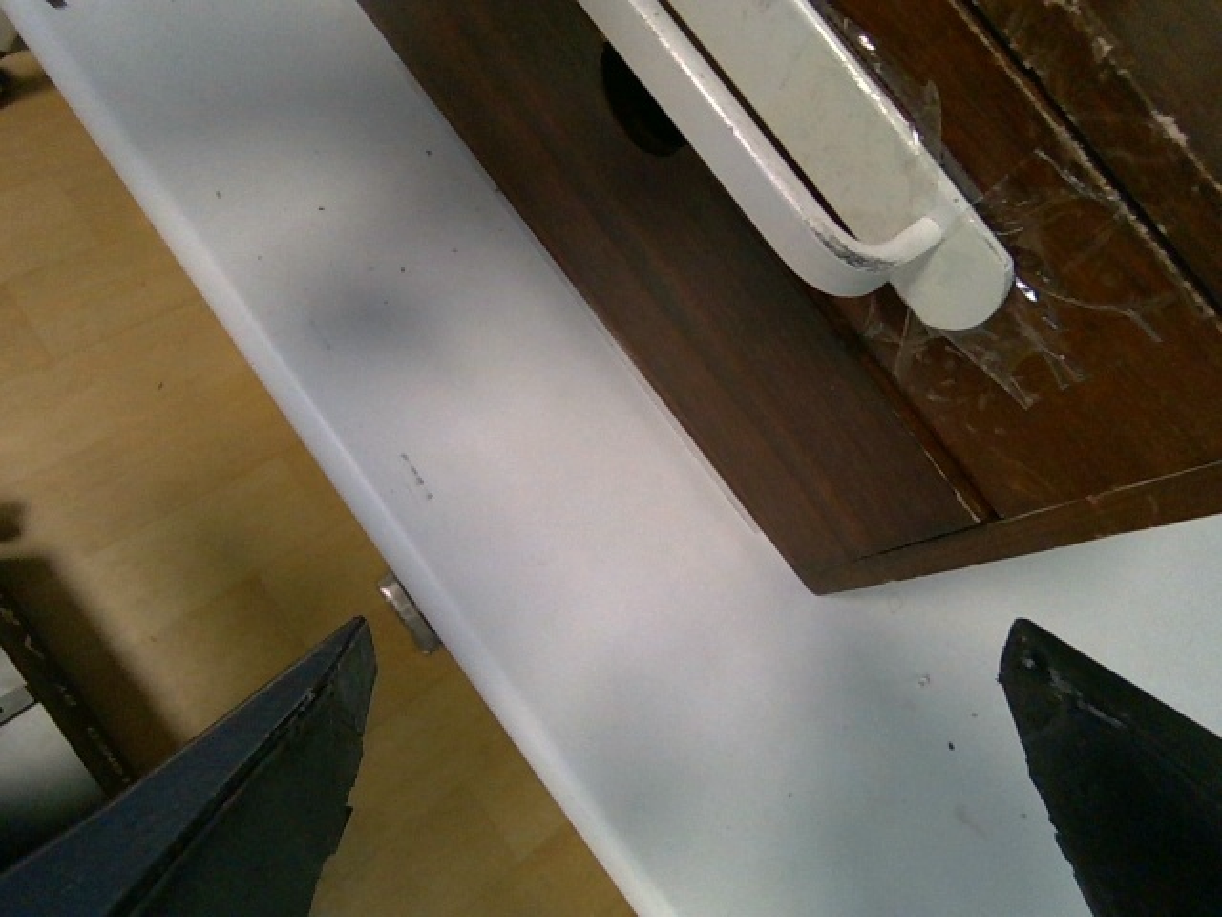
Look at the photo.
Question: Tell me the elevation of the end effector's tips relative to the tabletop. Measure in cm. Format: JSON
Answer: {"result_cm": 19.5}

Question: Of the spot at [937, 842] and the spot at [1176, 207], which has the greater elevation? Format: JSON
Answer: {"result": "spot at [1176, 207]"}

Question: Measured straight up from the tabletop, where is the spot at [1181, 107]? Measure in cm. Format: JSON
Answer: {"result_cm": 21.2}

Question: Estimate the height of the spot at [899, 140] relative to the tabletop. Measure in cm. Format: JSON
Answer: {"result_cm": 17.3}

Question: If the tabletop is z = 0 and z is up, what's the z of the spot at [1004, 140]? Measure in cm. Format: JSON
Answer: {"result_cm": 18.8}

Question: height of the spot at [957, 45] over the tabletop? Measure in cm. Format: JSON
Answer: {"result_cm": 19.3}

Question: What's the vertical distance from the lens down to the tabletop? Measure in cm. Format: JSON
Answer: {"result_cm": 29.1}

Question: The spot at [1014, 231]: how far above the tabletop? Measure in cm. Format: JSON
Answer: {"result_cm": 17.8}

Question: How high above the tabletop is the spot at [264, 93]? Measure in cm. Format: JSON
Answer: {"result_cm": 0.0}

